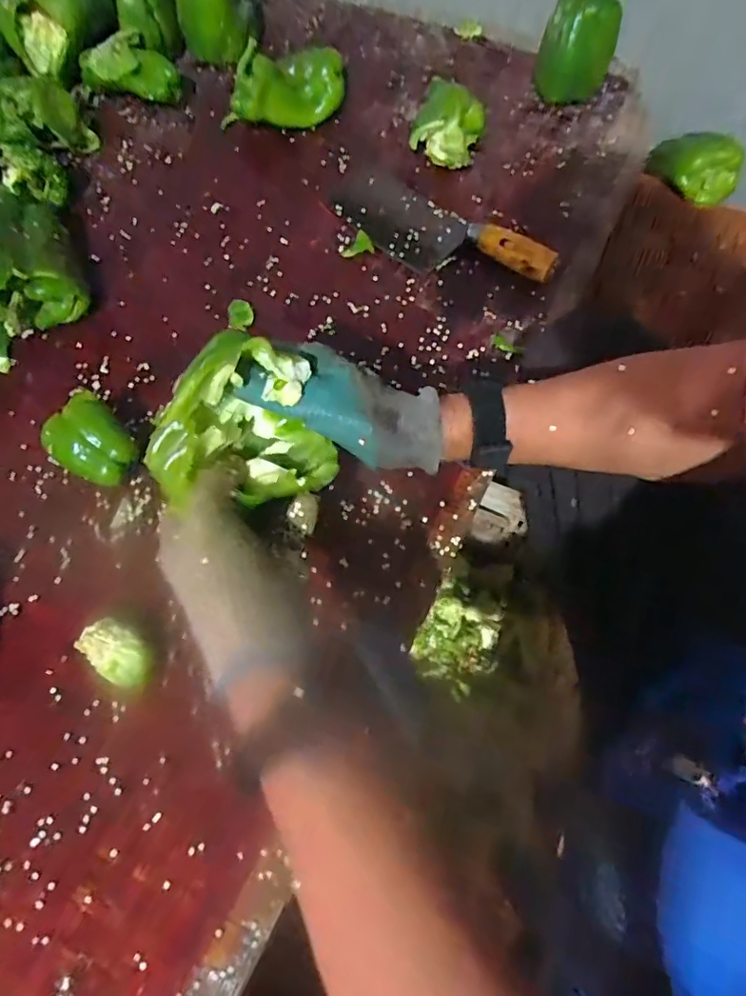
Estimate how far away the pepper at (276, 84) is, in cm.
61.2
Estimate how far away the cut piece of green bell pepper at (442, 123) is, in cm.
58.0
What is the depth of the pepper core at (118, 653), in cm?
41.6
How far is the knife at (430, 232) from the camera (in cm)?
55.5
